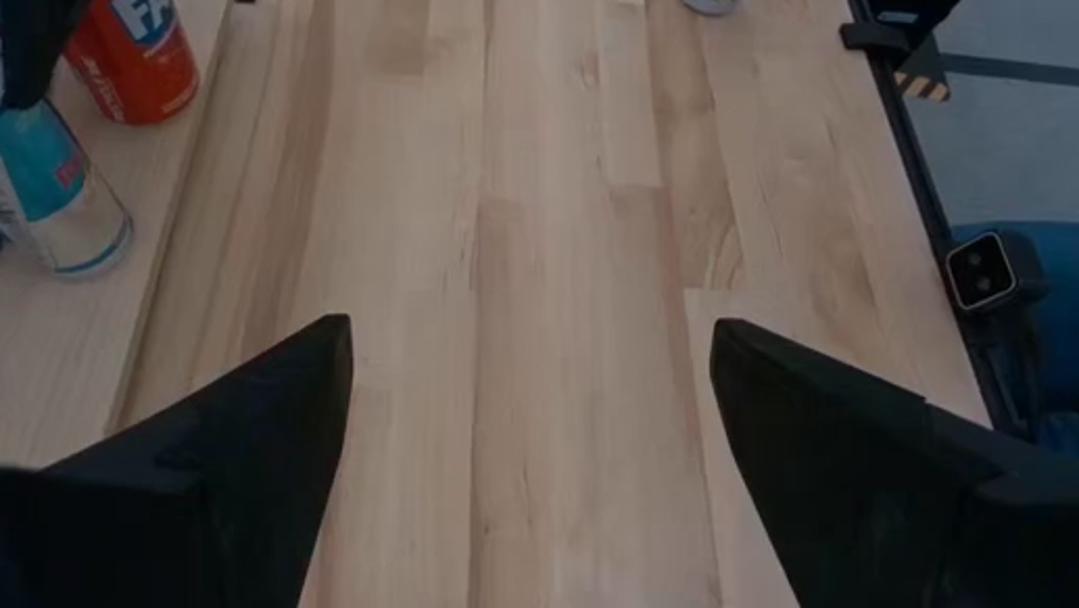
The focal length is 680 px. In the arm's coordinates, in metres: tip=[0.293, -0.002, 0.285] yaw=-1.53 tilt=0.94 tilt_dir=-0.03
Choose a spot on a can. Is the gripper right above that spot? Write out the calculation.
Can: at (5, 155)
Going straight down, the gripper lands at: (460, 583)
Error right in the picture: about -0.199 m
Error up in the picture: about 0.136 m
Picture right, in the arm's axes = (cos(yaw), sin(yaw)) = (cos(-1.53), sin(-1.53)) = (0.041, -0.999)
Picture up, in the arm's axes = (-sin(yaw), cos(yaw)) = (0.999, 0.041)
Move = error right * picture right + error up * picture up = -0.199 * (0.041, -0.999) + 0.136 * (0.999, 0.041) = (0.128, 0.204) m
Target = tip + move = (0.293, -0.002) + (0.128, 0.204) = (0.421, 0.202) m
Distance to move = sqrt(0.128^2 + 0.204^2) = 0.241 m
Lined up (within 0.02 m)? 0.241 >= 0.02, so no
